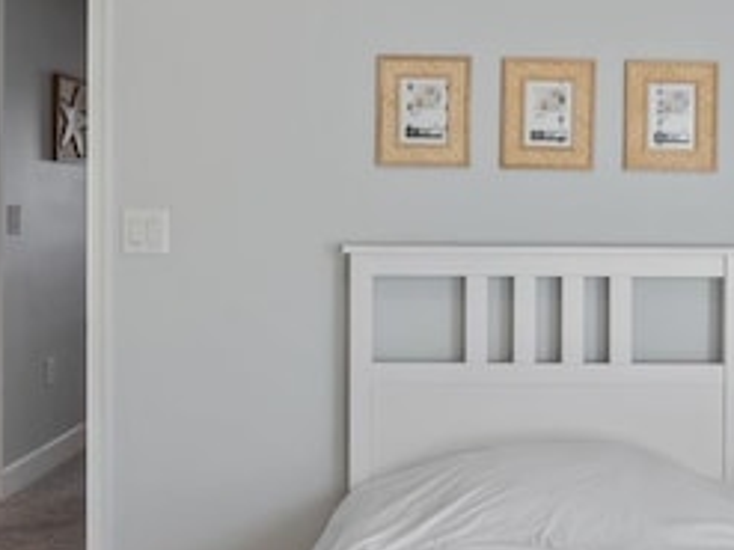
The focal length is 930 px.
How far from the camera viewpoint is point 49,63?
171 inches

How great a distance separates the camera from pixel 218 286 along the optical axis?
257 cm

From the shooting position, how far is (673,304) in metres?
2.47

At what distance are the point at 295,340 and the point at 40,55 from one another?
2.40 meters

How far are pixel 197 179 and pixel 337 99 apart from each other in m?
0.44

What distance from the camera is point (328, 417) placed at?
2.56m

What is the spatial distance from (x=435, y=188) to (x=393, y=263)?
0.77 ft

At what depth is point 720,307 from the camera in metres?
2.44

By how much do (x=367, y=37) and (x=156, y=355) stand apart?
1.03 meters

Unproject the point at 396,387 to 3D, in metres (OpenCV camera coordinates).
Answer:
(0.09, 0.30, 2.48)

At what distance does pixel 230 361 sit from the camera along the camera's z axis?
2.58 m

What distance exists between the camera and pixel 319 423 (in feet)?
8.41

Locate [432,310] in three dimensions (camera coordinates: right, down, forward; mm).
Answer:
(186, 94, 2524)

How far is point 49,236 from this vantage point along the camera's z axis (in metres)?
4.37

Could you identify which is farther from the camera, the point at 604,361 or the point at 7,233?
the point at 7,233

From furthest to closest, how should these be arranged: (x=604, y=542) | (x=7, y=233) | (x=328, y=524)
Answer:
(x=7, y=233) > (x=328, y=524) > (x=604, y=542)

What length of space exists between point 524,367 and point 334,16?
1070 millimetres

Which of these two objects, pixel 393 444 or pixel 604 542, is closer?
pixel 604 542

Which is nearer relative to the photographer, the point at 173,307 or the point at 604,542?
the point at 604,542

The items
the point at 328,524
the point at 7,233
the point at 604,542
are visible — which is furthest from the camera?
the point at 7,233

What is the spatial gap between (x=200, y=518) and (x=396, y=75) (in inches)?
51.7

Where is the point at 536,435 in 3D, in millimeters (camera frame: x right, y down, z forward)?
(455, 421, 2440)

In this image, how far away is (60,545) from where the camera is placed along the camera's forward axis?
11.5 feet
